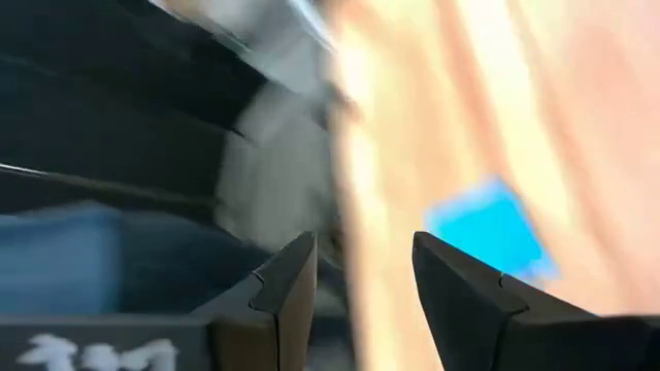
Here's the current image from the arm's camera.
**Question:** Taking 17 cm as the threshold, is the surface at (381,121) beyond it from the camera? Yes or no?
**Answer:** yes

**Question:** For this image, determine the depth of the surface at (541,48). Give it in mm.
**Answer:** Its depth is about 292 mm.

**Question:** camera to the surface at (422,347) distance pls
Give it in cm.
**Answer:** Roughly 31.4 cm.

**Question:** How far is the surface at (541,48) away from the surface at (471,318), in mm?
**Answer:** About 312 mm apart.

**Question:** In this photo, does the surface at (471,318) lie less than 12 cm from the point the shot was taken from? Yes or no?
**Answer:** yes

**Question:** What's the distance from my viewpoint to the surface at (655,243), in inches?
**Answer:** About 8.4 in from the camera.

